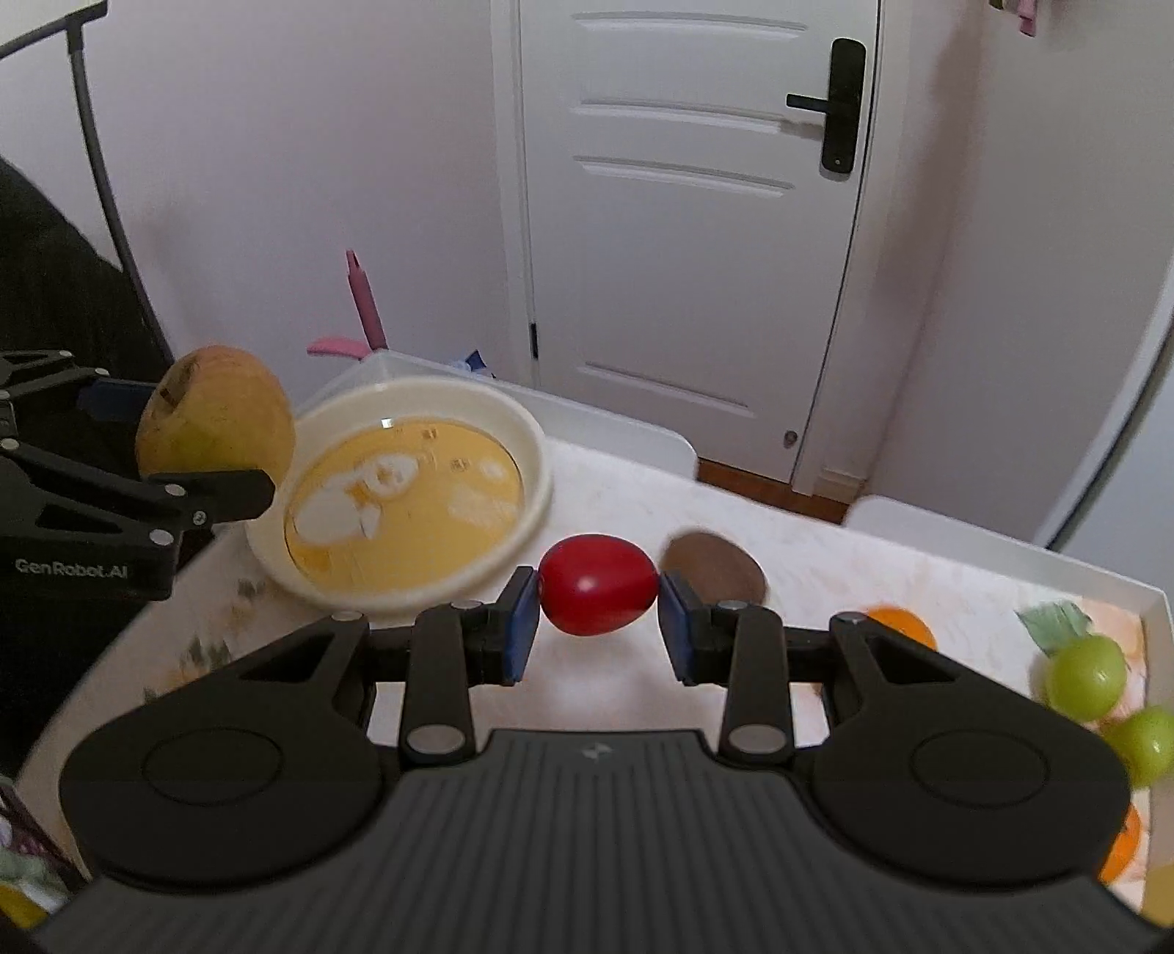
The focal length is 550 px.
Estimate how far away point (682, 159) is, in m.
1.018
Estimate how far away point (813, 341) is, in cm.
113.9
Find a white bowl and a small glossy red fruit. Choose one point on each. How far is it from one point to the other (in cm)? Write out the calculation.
White bowl: at (467, 402), depth: about 39.2 cm
Small glossy red fruit: at (596, 584), depth: about 12.9 cm
Offset in the image plane: about 11.6 cm
Depth offset = 39.2 - 12.9 = 26.3 cm
Straight-line distance = sqrt(offset in the image plane^2 + depth offset^2) = sqrt(11.6^2 + 26.3^2) = 28.7 cm
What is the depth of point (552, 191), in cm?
118.6
